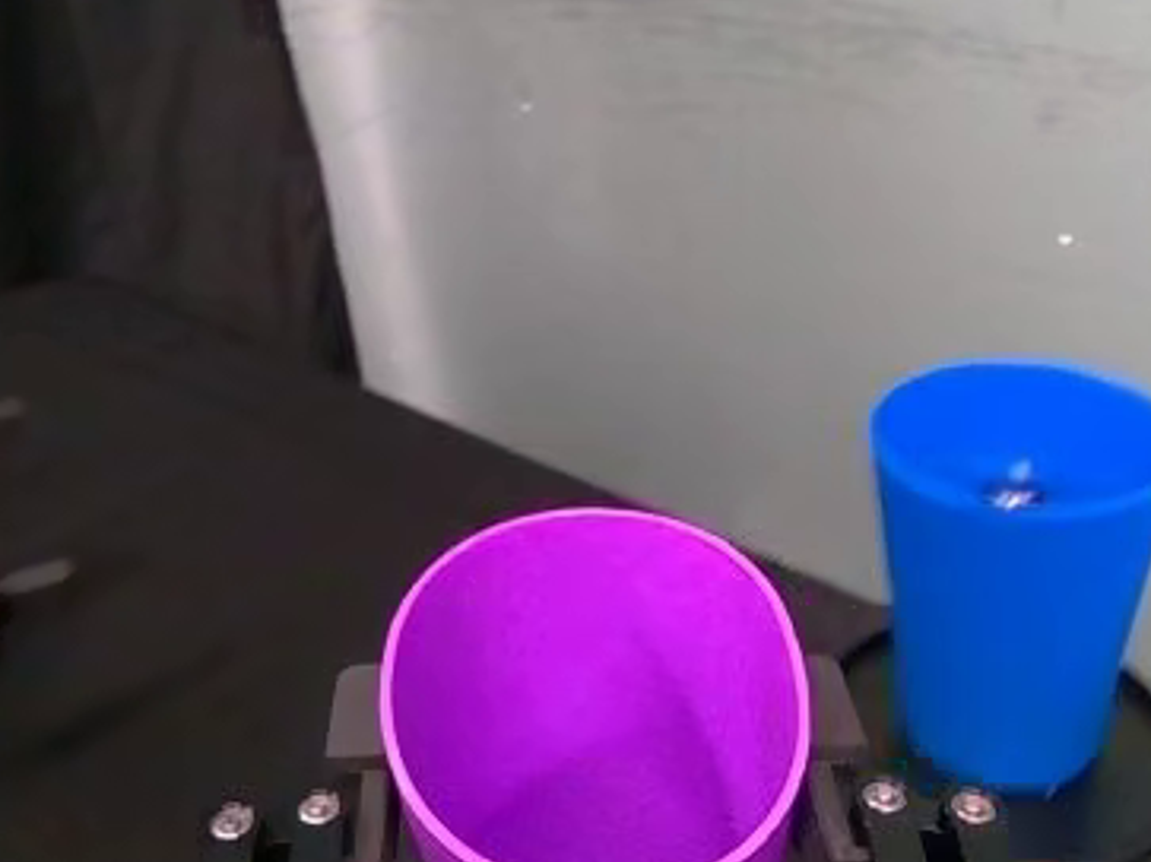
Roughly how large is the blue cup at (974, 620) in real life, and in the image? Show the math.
Actual size: about 9.3 cm
Endpoints: (932, 764), (1051, 367)
Apparent size = sqrt((1051 - 932)^2 + (764 - 367)^2) = 414 px
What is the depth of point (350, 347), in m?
1.078
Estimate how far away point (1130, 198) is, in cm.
65.7
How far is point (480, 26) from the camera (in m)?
0.947
